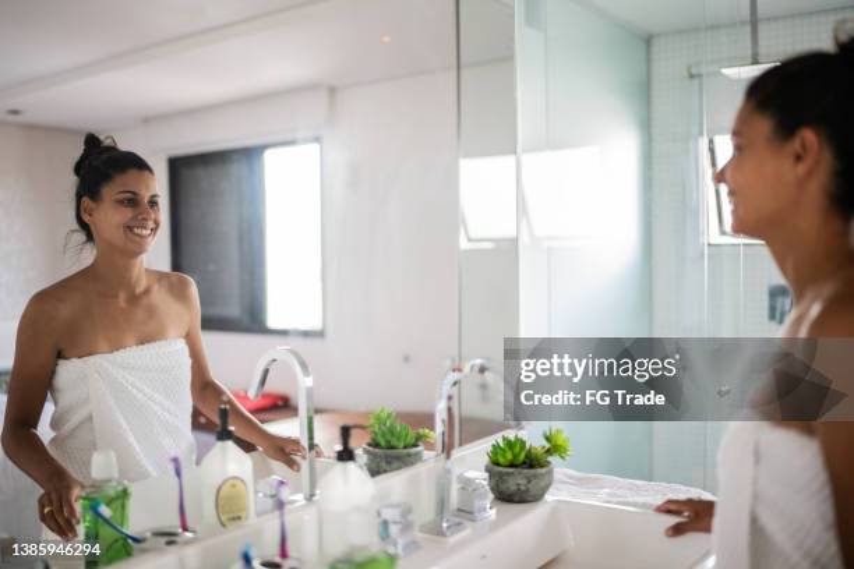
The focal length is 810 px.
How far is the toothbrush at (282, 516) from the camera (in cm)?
117.3
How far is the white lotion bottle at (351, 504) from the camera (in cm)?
132.2
